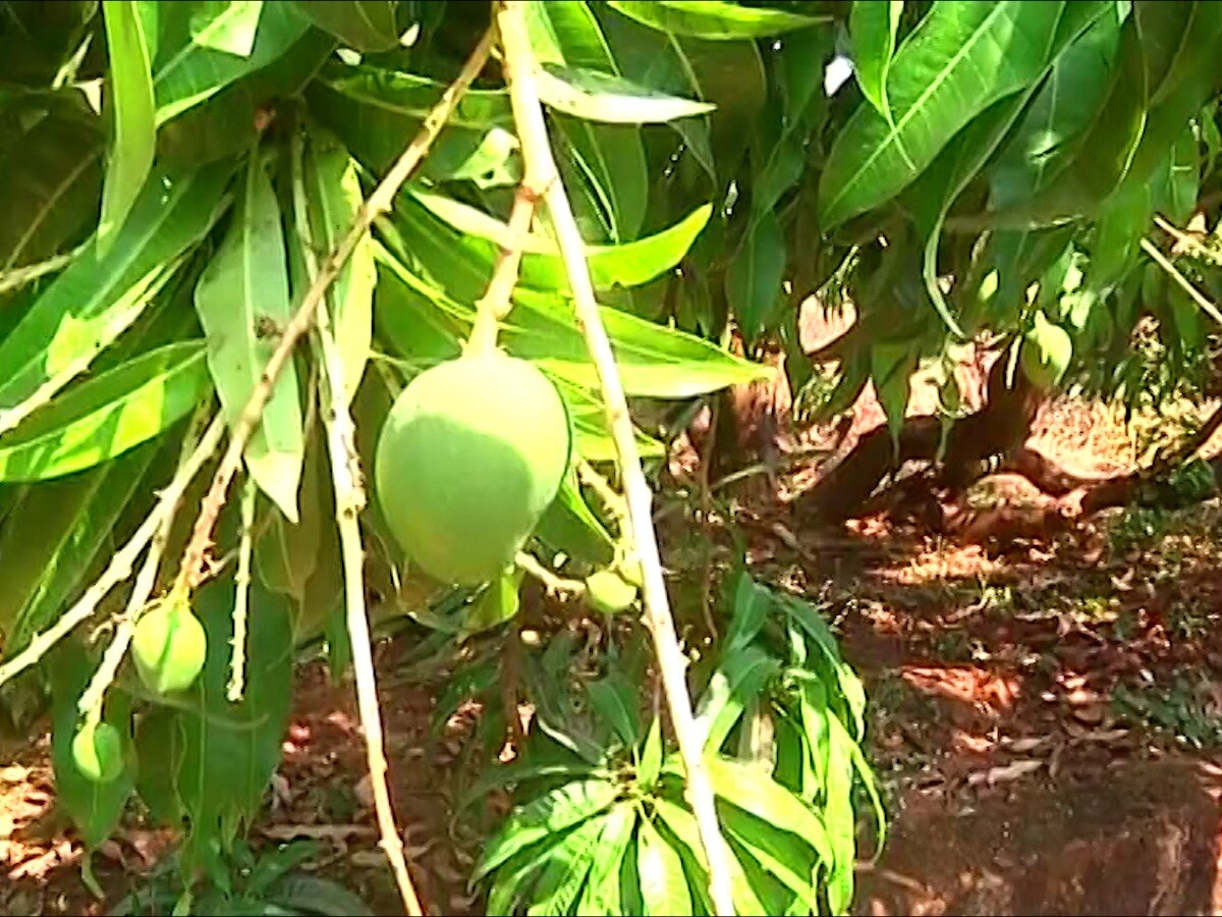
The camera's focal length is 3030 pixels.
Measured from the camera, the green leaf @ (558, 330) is 1.39 m away.
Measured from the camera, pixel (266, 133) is 1.42 m away.
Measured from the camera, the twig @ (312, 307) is 1.22 m away.
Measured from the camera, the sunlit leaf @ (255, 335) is 1.34 m away.
